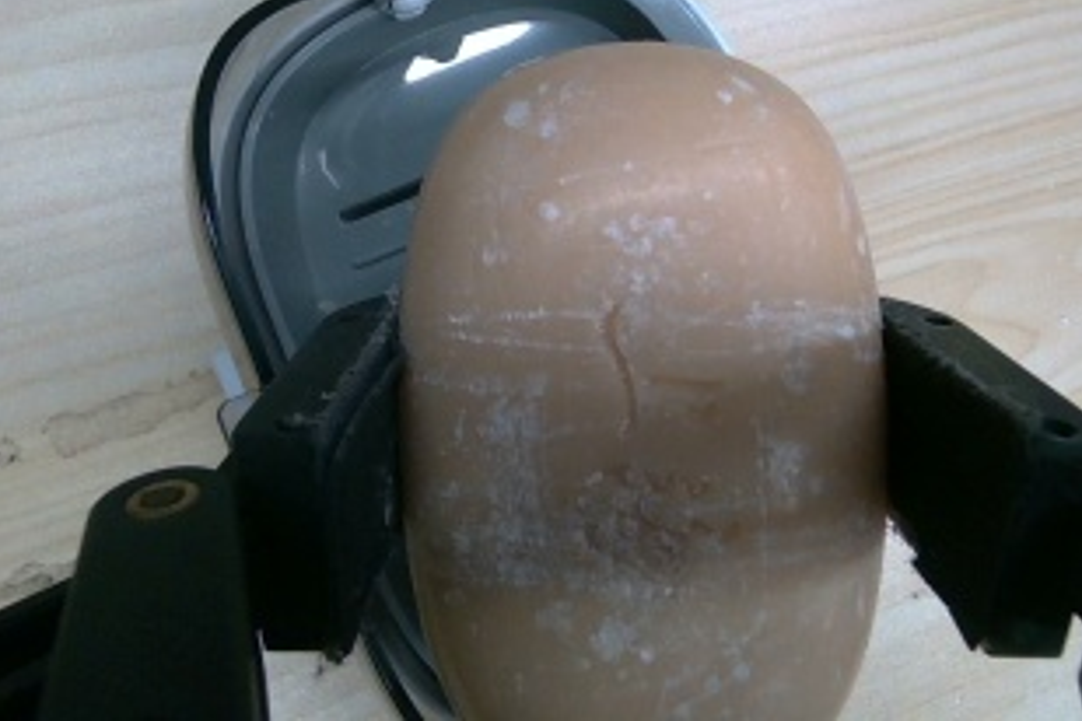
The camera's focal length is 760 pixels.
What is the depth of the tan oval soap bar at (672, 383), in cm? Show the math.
Physical size ≈ 5.3 cm
Endpoints: (404, 383), (880, 383)
Apparent size = 880 − 404 = 476 px
Depth = focal length × physical size ÷ apparent size = 760 × 5.3 ÷ 476 = 8.5 cm
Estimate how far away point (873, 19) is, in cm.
18.9
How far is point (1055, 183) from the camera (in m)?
0.20
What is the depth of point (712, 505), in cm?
7.9
